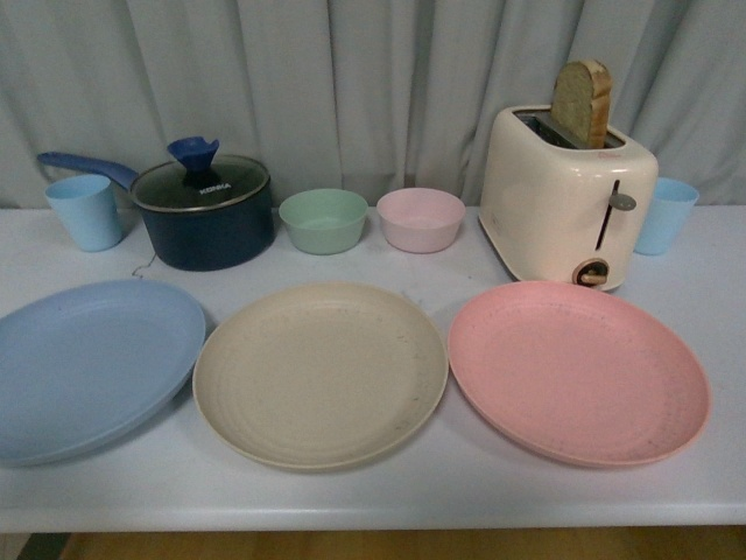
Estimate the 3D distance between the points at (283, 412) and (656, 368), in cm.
35.2
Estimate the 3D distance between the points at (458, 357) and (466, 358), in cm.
1.8
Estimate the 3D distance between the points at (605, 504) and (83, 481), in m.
0.40
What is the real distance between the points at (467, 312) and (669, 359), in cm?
19.2
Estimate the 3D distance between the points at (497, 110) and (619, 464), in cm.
43.6
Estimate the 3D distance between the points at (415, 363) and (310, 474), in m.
0.14
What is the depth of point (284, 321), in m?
0.49
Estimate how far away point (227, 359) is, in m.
0.43
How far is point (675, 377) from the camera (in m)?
0.42
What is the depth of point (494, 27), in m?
0.55
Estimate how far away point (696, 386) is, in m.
0.39
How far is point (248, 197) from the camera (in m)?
0.54
